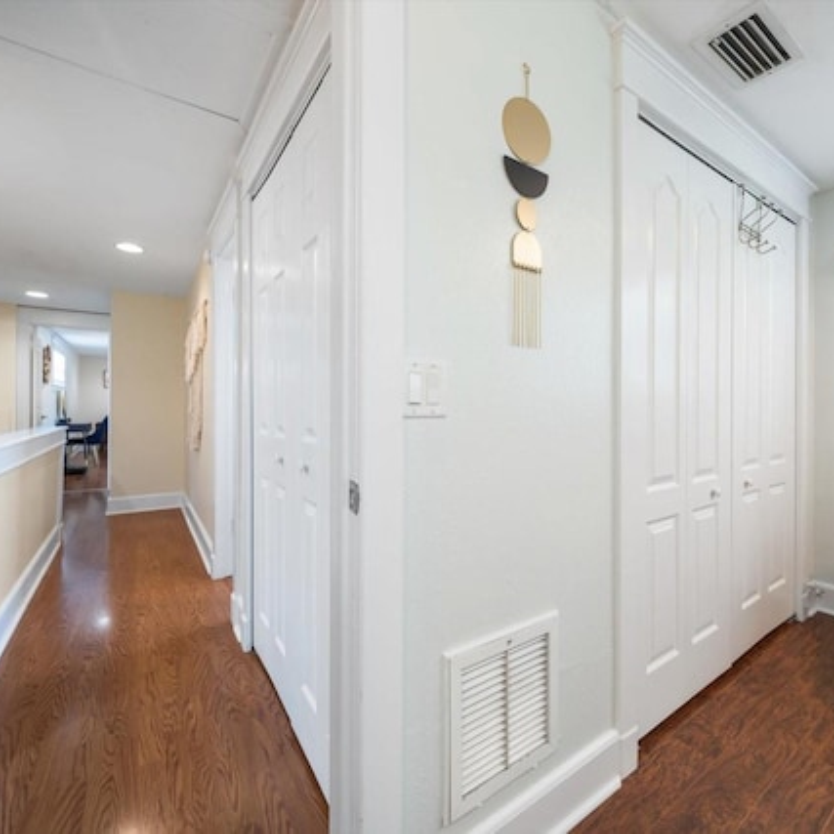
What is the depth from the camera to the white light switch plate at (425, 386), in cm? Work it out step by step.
Edge pixels: (425, 361), (425, 417)
True size across the line of sight ≈ 12.1 cm
Size in pixels = 417 - 361 = 56 px
Focal length ≈ 460 px
Distance from the camera = focal length × true size / size in pixels = 460 × 12.1 / 56 = 99.4 cm
